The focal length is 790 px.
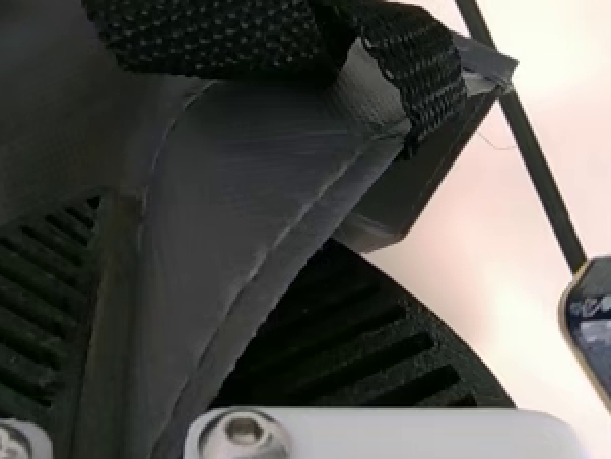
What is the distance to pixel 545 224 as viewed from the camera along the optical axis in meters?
0.512

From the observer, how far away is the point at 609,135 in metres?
0.565

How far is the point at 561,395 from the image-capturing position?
482 millimetres

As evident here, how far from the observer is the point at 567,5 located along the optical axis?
0.583 metres

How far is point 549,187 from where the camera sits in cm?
52.3

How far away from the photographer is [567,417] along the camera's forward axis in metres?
0.480

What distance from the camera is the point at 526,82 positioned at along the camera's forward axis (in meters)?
0.540

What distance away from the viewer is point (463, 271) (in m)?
0.471

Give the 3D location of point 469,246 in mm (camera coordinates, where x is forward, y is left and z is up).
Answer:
(479, -94, -9)

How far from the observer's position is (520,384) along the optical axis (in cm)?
47.0
